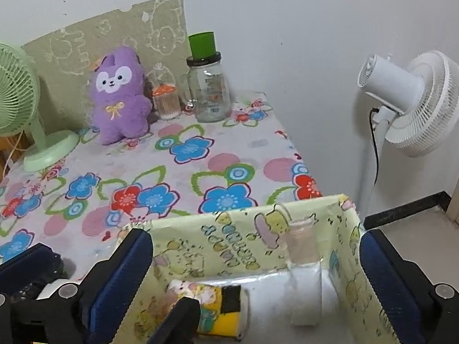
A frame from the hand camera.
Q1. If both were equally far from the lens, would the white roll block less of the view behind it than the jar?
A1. Yes.

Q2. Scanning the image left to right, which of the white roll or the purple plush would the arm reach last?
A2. The white roll.

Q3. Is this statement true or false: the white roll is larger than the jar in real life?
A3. False.

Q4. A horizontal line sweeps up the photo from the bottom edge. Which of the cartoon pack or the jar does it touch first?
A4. The cartoon pack.

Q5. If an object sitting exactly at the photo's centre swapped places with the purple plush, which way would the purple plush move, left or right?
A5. Right.

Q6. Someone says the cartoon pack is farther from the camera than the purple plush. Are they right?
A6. No.

